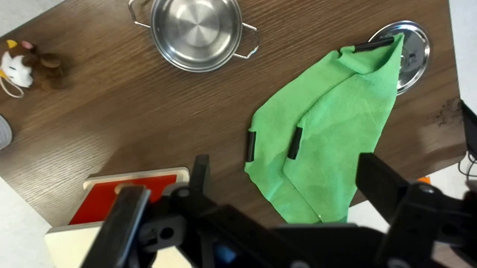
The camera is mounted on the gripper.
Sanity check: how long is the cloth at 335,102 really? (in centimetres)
27.5
